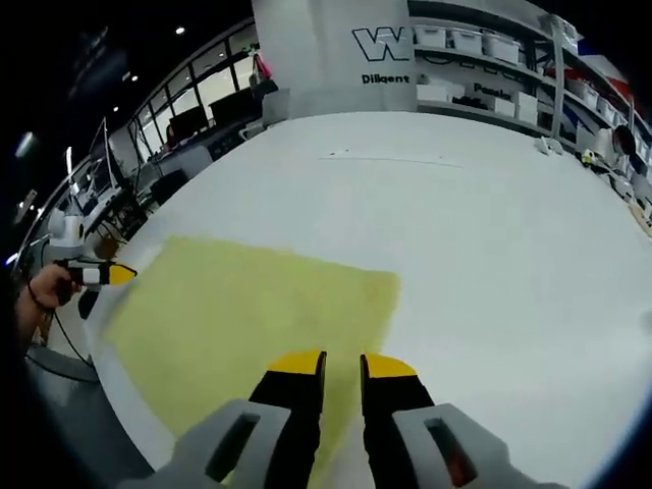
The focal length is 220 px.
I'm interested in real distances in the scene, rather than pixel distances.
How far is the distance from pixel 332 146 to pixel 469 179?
32.6 cm

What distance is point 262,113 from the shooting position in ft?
6.46

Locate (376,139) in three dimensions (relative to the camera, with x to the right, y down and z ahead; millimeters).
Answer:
(96, -292, 483)

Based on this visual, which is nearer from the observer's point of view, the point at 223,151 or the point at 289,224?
the point at 289,224

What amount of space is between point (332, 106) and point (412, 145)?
2.371 ft

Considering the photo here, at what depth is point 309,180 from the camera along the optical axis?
35.2cm

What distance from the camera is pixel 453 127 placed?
55.3cm

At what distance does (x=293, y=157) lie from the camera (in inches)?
18.14

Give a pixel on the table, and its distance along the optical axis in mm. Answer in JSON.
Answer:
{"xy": [489, 234], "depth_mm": 208}

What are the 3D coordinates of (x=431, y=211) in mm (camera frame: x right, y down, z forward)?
(117, -55, 250)

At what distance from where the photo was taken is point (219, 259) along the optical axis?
24.1 cm

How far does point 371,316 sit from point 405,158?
0.33 m

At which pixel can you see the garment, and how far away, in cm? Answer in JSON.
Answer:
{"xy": [245, 306], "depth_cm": 18.9}

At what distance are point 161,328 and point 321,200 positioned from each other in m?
0.28

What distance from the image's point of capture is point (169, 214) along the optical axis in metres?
0.40

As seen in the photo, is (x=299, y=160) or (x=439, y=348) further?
(x=299, y=160)

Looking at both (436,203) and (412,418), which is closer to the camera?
(412,418)

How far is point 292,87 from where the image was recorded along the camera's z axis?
1851 millimetres

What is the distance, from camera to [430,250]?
0.678ft
